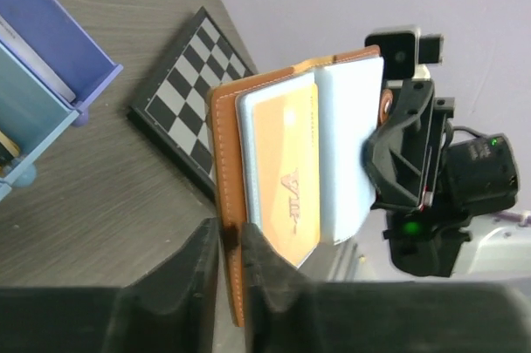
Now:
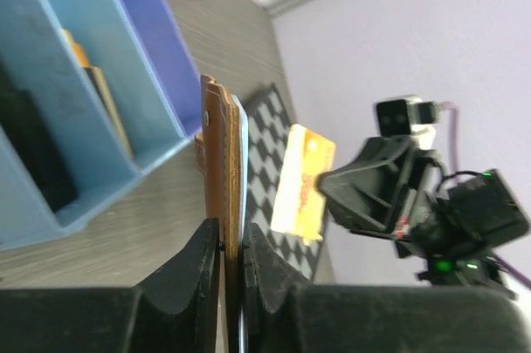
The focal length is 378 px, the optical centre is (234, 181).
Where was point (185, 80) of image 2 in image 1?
[66, 37]
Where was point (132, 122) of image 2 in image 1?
[2, 107]
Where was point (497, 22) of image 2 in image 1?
out of view
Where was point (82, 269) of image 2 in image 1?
out of view
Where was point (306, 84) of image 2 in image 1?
[244, 0]
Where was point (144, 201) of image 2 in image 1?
[60, 196]
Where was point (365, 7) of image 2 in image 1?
out of view
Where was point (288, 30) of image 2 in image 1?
out of view
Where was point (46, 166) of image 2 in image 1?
out of view
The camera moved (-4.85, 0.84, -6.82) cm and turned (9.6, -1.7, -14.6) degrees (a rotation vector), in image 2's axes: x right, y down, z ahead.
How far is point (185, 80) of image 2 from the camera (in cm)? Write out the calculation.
In image 1: (66, 37)
Lens distortion: small
Without the rotation = (66, 37) rotated by (-9.6, 1.7, 14.6) degrees = (119, 73)
Parallax in x = 119 − 185 = -66 px
Pixels from centre = 119 − 234 = -115 px
Depth = (focal length × move right − pixels from centre × move ahead) ÷ parallax = (378 × (-4.85) − (-115) × (-6.82)) ÷ (-66) = (-1833.3 − 784.3) ÷ (-66) = -2617.6 ÷ (-66) = 39.7 cm
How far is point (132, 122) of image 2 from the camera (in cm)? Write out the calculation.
In image 1: (2, 107)
Lens distortion: small
Without the rotation = (2, 107) rotated by (-9.6, 1.7, 14.6) degrees = (41, 120)
Parallax in x = 41 − 132 = -91 px
Pixels from centre = 41 − 234 = -193 px
Depth = (focal length × move right − pixels from centre × move ahead) ÷ parallax = (378 × (-4.85) − (-193) × (-6.82)) ÷ (-91) = (-1833.3 − 1316.26) ÷ (-91) = -3149.56 ÷ (-91) = 34.6 cm
